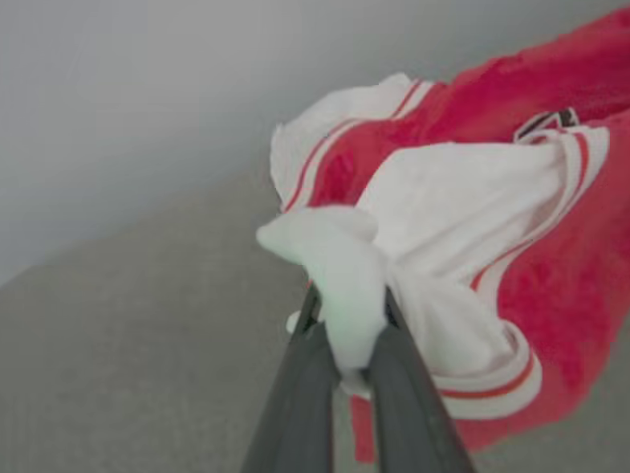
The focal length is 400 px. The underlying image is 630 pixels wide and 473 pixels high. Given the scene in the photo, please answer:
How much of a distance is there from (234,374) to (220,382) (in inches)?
0.41

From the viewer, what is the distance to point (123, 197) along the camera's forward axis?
42.7 centimetres

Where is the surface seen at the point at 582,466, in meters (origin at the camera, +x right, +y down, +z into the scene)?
(0.131, 0.114, 0.187)

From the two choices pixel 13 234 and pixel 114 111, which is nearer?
pixel 114 111

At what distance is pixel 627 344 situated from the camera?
20.3cm

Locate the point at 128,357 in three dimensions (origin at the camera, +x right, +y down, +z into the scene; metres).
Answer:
(-0.130, 0.085, 0.296)

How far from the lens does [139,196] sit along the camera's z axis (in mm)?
432

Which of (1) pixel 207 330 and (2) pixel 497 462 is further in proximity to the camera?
(1) pixel 207 330

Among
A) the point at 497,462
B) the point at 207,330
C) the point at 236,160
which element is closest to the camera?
the point at 497,462

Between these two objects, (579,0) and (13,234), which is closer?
(579,0)

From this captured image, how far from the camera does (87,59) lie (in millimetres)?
308

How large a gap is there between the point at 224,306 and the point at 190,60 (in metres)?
0.20

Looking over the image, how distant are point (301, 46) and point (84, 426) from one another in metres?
0.33

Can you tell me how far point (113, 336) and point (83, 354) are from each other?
1.05 inches

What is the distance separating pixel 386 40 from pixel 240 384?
0.30 metres

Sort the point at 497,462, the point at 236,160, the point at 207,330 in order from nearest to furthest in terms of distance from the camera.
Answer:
the point at 497,462
the point at 207,330
the point at 236,160

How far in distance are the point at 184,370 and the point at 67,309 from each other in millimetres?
134

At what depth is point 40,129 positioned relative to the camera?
34.2 cm

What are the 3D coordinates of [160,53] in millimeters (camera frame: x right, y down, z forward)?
(-124, -147, 318)

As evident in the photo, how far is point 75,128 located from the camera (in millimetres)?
347

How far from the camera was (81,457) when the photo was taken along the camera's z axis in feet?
0.90

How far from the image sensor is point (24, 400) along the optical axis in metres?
0.31

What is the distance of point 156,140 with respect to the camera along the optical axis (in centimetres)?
37.6
